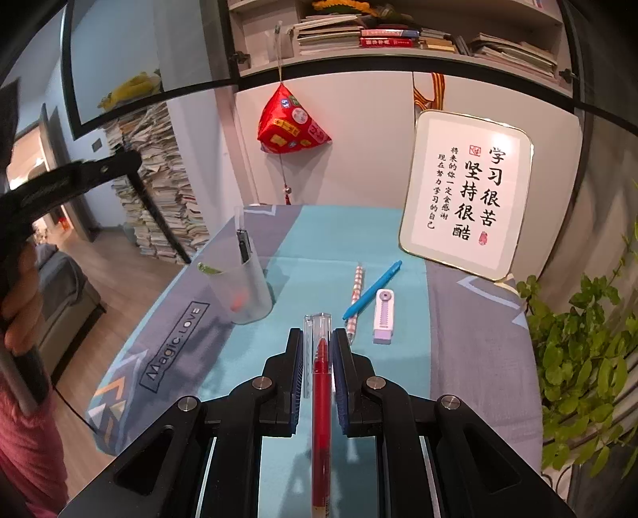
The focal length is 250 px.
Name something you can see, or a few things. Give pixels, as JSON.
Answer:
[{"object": "red pen", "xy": [320, 403]}]

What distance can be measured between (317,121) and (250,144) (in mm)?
238

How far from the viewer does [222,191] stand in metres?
0.775

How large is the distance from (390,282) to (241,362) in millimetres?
225

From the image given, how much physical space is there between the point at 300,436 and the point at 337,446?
3.8cm

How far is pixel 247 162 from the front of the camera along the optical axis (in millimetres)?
736

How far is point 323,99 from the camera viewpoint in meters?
0.533

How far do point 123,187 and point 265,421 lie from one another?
1640 millimetres

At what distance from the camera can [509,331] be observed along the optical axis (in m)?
0.241

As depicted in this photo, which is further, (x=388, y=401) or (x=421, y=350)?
(x=421, y=350)

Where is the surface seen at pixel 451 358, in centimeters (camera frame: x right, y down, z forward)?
(15.3, 9.7, 23.7)

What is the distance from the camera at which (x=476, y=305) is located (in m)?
0.284

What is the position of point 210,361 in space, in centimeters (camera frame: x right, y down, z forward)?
(-13.3, 11.1, 27.4)

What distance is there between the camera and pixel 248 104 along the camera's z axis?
592mm

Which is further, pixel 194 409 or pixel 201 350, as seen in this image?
pixel 201 350

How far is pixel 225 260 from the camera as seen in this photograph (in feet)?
0.980

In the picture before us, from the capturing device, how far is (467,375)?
21.7 cm

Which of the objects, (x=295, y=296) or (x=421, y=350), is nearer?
(x=421, y=350)
